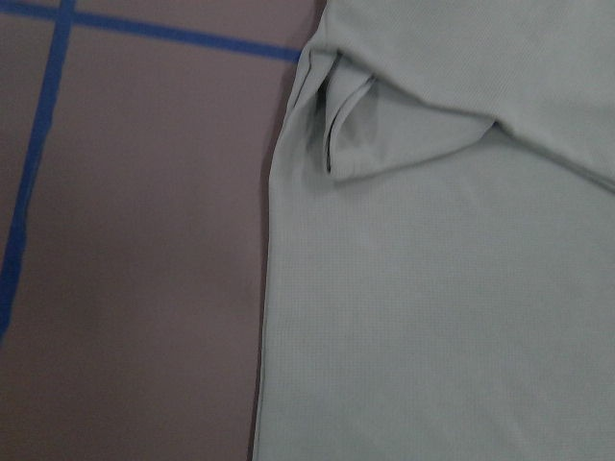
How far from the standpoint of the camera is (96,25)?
10.74 inches

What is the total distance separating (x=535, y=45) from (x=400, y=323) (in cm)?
22.3

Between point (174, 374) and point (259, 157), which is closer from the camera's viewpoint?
point (174, 374)

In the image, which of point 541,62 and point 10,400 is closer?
point 10,400

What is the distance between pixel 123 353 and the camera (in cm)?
24.9

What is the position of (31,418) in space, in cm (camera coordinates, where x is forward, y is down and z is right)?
(23.7, 9.9, -14.7)

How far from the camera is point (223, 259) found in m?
0.266

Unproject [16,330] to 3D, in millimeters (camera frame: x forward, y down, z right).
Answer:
(241, 53, -158)

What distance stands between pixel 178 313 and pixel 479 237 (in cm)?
19.7

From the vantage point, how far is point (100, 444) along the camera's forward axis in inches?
9.49

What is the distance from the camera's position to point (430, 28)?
12.29 inches

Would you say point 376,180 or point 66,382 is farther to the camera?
point 376,180

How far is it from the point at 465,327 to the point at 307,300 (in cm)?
10.3

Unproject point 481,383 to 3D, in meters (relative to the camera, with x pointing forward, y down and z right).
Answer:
(0.281, 0.095, 0.109)

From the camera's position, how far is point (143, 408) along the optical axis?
24.7 cm

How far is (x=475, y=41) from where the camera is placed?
1.031 ft

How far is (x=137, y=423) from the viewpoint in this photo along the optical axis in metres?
0.246

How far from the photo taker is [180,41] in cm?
28.0

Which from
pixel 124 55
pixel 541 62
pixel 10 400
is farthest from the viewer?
pixel 541 62

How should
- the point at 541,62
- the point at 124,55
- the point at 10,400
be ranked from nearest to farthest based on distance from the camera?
the point at 10,400 < the point at 124,55 < the point at 541,62

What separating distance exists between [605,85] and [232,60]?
0.889ft

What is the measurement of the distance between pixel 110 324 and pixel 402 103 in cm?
22.6

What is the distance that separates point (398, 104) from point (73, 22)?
209 mm
